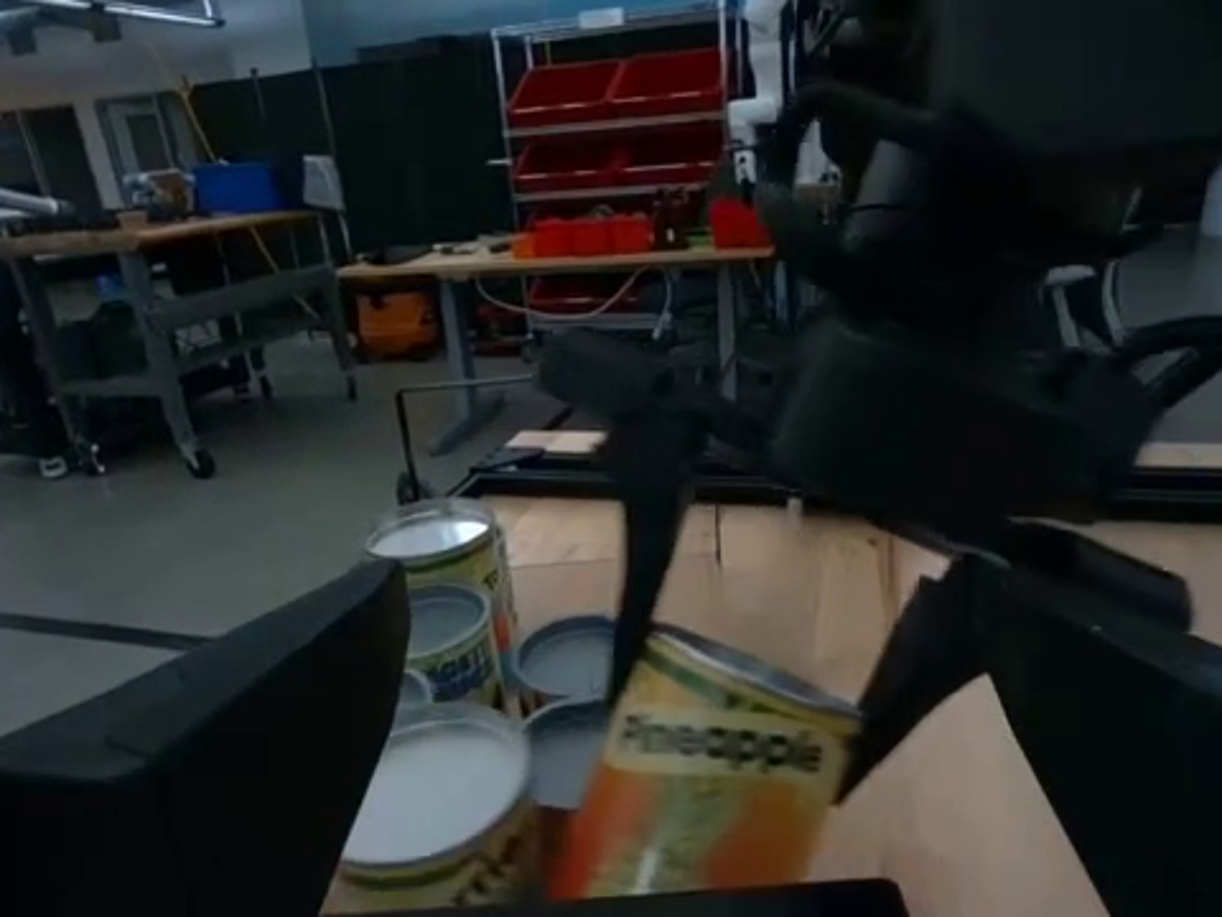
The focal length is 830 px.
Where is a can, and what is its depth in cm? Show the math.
Position in the image: (711, 798)
Edge pixels: (602, 757), (815, 840)
Apparent size = √((815 − 602)² + (840 − 757)²) = 229 px
Real size ≈ 6.1 cm
Depth = focal length × real size ÷ apparent size = 830 × 6.1 ÷ 229 = 22.1 cm
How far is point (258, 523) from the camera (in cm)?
282.4
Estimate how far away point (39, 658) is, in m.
2.14
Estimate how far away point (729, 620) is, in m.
0.57
